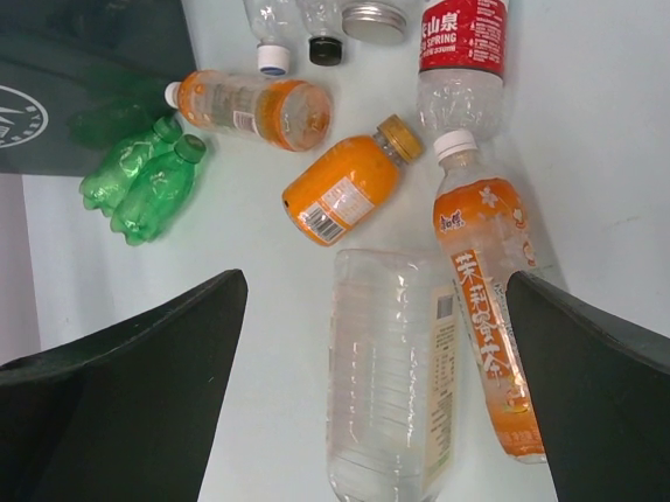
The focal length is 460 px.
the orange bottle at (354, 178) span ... 0.12 m
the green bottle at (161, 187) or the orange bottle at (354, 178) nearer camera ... the orange bottle
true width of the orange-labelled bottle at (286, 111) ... 0.06 m
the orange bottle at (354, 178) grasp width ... 0.06 m
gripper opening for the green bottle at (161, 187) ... 0.06 m
